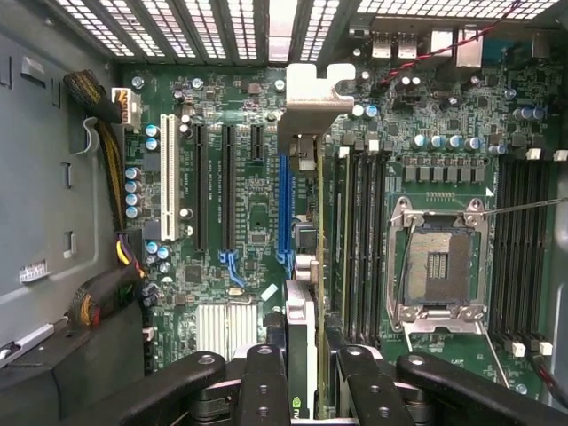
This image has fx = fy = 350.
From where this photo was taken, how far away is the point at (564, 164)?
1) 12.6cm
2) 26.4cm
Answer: 2
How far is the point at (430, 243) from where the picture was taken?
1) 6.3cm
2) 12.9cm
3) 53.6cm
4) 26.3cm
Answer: 4
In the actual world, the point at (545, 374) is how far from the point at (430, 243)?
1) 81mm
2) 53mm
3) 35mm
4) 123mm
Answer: 4
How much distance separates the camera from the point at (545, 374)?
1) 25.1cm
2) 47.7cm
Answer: 1
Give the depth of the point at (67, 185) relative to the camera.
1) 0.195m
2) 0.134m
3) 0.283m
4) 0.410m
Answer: 1
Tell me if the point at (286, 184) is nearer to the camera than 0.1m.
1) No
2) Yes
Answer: 1
